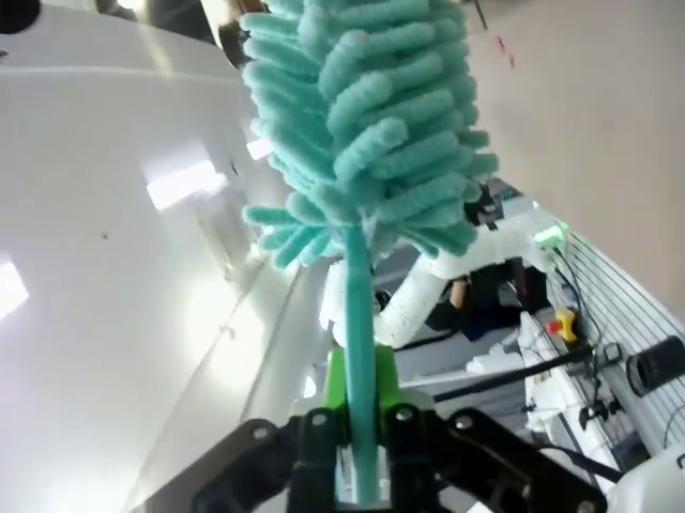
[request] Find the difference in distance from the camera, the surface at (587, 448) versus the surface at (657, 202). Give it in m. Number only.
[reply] 0.352
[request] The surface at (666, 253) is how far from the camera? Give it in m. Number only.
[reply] 0.341
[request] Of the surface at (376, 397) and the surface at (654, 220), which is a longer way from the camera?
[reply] surface at (654, 220)
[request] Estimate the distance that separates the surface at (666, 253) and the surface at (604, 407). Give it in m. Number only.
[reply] 0.527
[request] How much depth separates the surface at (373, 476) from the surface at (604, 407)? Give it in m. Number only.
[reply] 0.580
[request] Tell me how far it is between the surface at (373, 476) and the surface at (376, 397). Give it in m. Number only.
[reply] 0.026
